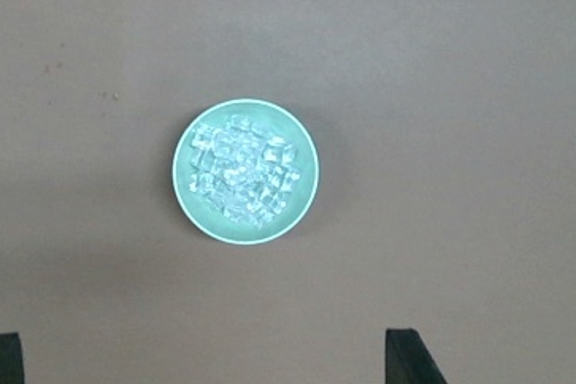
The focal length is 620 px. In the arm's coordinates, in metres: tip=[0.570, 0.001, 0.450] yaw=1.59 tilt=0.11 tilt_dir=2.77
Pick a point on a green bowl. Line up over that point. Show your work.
Green bowl: pixel (270, 116)
Where the gripper would land: (211, 173)
Gap right in the picture ~ 0.056 m
Gap up in the picture ~ 0.054 m
Picture right, in the arm's axes = (cos(yaw), sin(yaw)) = (cos(1.59), sin(1.59)) = (-0.019, 1.000)
Picture up, in the arm's axes = (-sin(yaw), cos(yaw)) = (-1.000, -0.019)
Move = gap right * picture right + gap up * picture up = 0.056 * (-0.019, 1.000) + 0.054 * (-1.000, -0.019) = (-0.055, 0.055) m
Goal = tip + move = (0.570, 0.001) + (-0.055, 0.055) = (0.515, 0.056) m
Distance to move = sqrt((-0.055)**2 + 0.055**2) = 0.078 m
Lined up before moving (within 0.02 m)? 0.078 >= 0.02, so no
